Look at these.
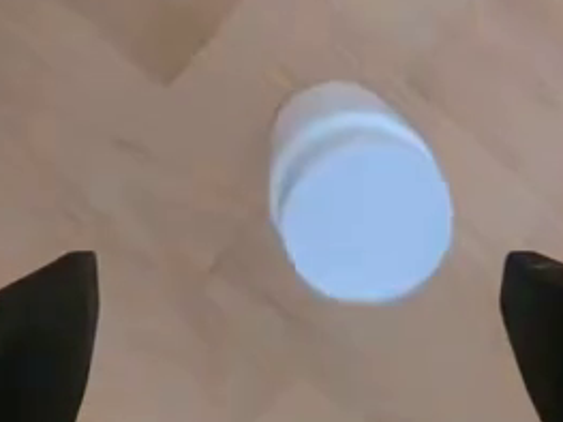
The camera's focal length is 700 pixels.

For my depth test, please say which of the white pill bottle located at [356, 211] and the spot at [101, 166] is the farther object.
the spot at [101, 166]
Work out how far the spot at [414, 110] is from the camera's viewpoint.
~210 mm
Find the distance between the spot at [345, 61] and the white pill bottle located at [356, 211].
~75 mm
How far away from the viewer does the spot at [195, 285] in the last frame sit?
~226 mm
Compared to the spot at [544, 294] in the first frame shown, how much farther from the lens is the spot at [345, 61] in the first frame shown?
~109 mm
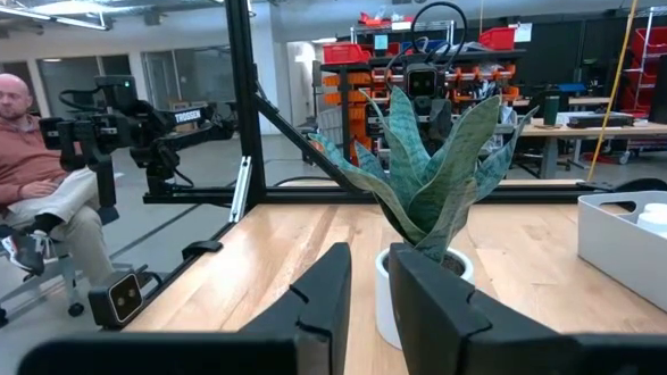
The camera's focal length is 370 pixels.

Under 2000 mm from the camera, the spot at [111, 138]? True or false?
true
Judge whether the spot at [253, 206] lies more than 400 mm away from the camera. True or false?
true
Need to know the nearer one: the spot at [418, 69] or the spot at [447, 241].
the spot at [447, 241]
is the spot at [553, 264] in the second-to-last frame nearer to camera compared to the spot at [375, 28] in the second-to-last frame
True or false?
true
